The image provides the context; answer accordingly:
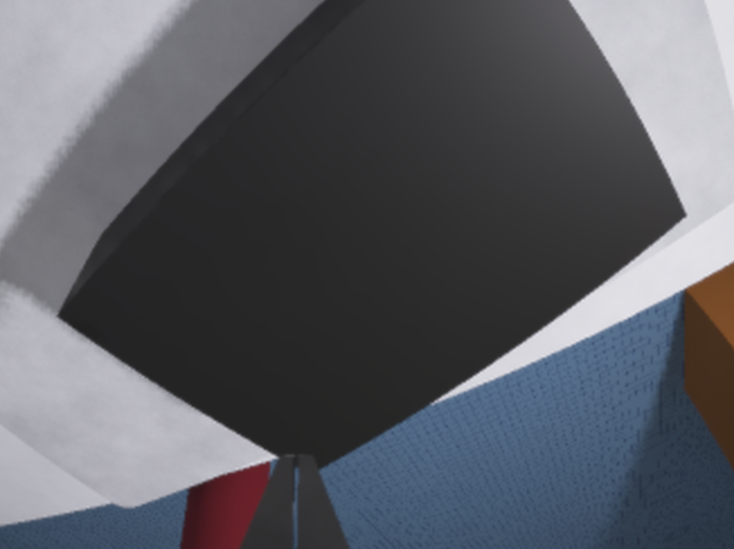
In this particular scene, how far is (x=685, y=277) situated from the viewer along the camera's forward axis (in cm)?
32.0

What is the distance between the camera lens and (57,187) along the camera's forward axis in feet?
0.77

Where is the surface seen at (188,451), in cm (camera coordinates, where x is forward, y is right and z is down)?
(35.8, -12.5, 12.7)

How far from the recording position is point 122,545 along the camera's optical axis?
5.470ft

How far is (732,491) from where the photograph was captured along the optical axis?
2.04 meters

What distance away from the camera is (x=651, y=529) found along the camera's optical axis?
208.2 centimetres

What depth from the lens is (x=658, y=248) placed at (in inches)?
11.85

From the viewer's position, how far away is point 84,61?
20.3 centimetres

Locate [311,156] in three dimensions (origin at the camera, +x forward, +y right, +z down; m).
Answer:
(0.172, -0.018, -0.038)

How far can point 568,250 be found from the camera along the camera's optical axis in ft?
0.68
